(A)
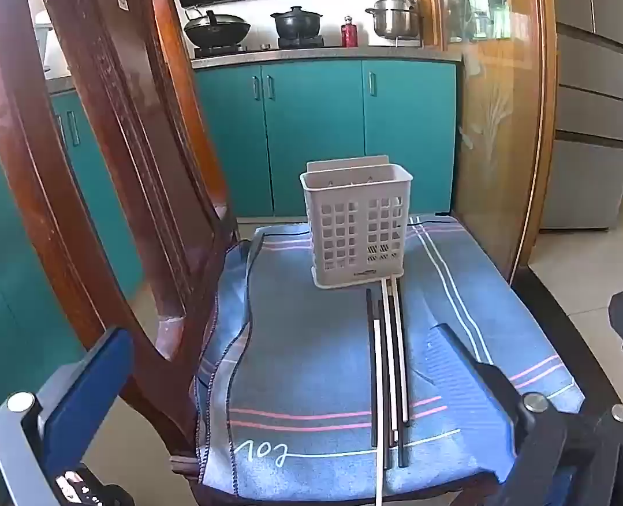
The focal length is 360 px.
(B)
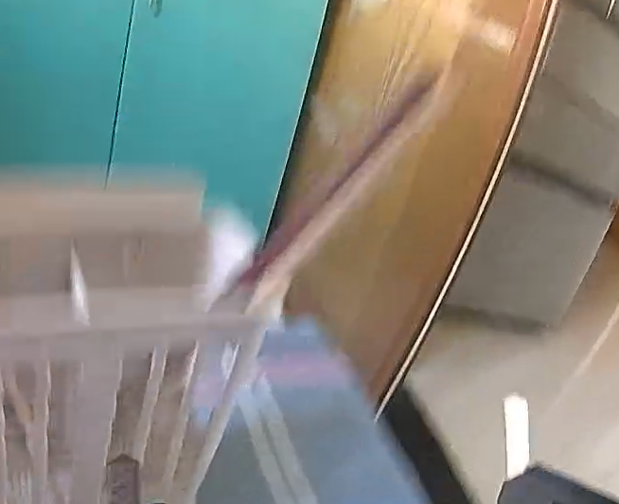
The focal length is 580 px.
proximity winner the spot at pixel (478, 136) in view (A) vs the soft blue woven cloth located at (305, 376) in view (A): the soft blue woven cloth located at (305, 376) in view (A)
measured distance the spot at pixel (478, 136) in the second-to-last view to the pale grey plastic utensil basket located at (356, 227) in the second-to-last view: 1065 mm
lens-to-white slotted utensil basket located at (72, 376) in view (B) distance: 189 mm
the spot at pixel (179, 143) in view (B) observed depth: 1258 mm
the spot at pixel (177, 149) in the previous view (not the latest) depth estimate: 388 mm
